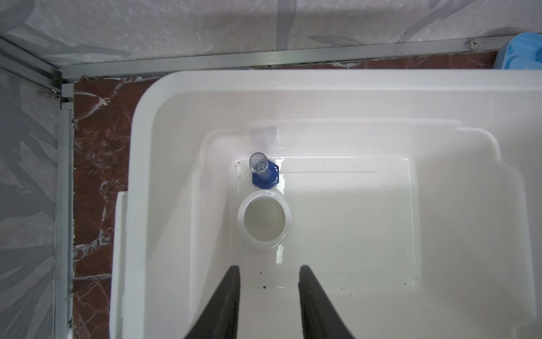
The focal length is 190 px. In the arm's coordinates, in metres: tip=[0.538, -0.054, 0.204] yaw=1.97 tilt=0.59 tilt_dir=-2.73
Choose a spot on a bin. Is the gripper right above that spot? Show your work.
Bin: at (293, 85)
Spot straight below the gripper: (268, 222)
Offset right in the picture ≈ 0.015 m
Offset up in the picture ≈ 0.102 m
Picture right, in the arm's axes = (cos(yaw), sin(yaw)) = (cos(1.97), sin(1.97)) = (-0.389, 0.921)
Picture up, in the arm's axes = (-sin(yaw), cos(yaw)) = (-0.921, -0.389)
Move = offset right · picture right + offset up · picture up = 0.015 · (-0.389, 0.921) + 0.102 · (-0.921, -0.389) = (-0.100, -0.026) m
Goal = tip + move = (0.538, -0.054) + (-0.100, -0.026) = (0.438, -0.080) m
Distance to move = √((-0.100)² + (-0.026)²) = 0.103 m
Lined up (within 0.02 m)? 0.103 ≥ 0.02, so no
